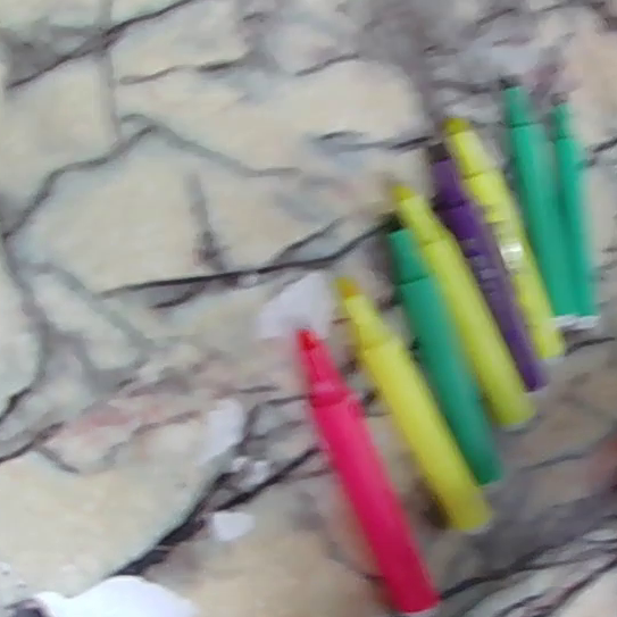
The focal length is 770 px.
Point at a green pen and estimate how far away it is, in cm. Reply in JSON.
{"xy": [439, 355], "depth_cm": 29.3}
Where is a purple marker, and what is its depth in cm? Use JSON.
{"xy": [453, 209], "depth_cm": 30.7}
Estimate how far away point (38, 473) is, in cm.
17.9
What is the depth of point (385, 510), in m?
0.26
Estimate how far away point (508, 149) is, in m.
0.36
